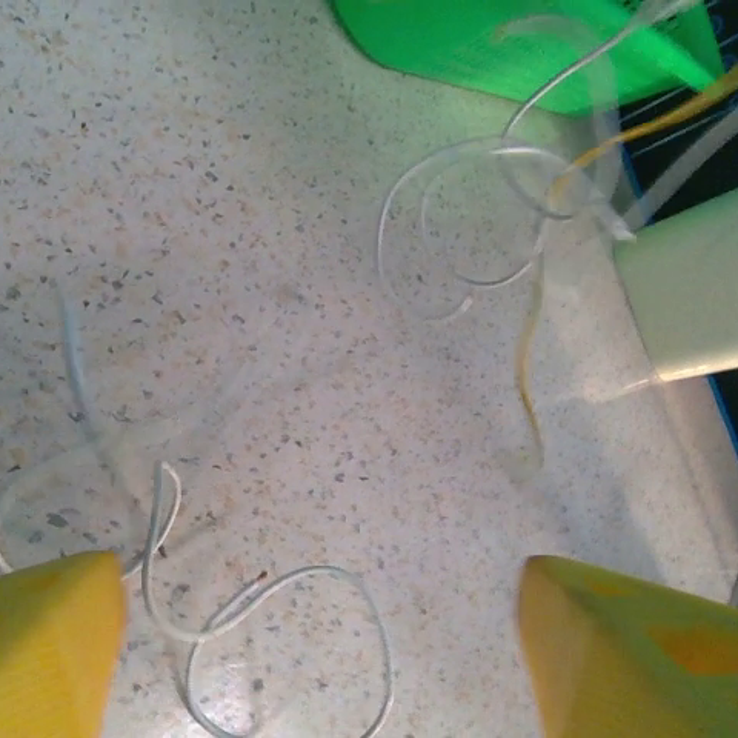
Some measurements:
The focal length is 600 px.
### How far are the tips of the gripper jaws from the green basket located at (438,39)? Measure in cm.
26.2 centimeters

